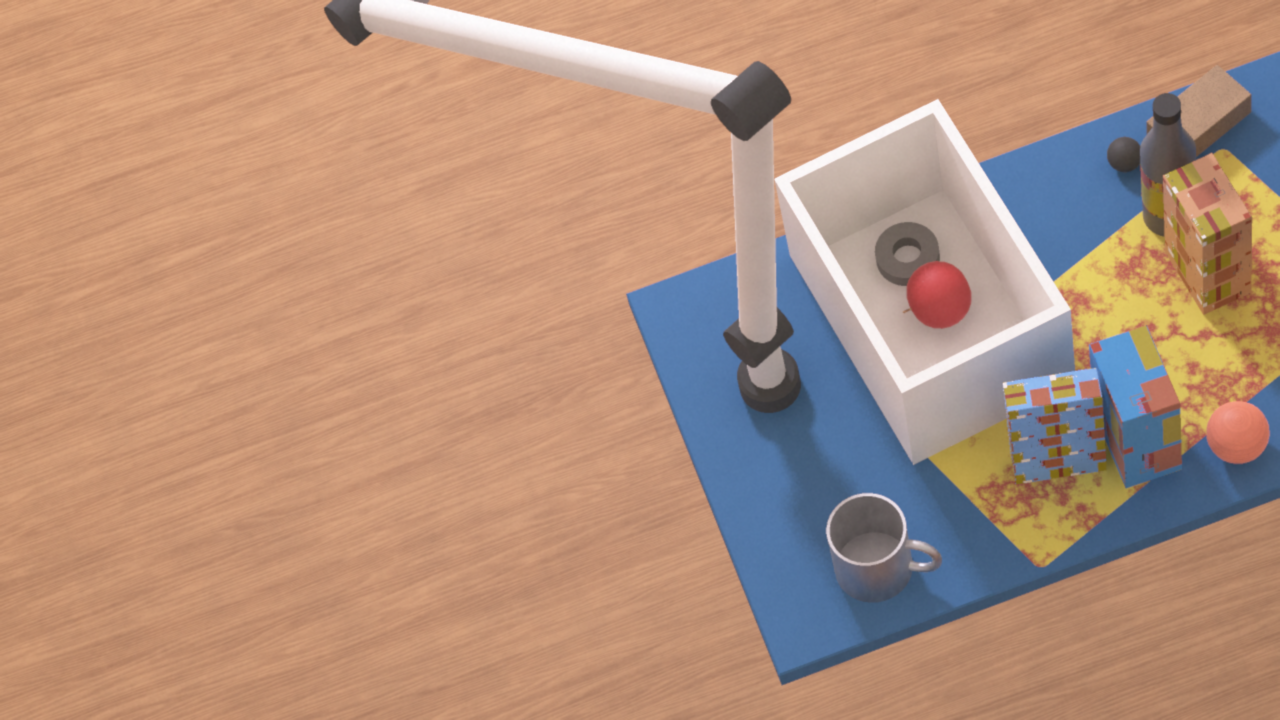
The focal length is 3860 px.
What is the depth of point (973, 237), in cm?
430.0
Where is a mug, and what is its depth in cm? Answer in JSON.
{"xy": [874, 548], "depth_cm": 414.1}
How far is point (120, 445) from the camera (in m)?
5.30
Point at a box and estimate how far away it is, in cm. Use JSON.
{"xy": [1208, 233], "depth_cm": 407.8}
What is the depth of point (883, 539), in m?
4.14
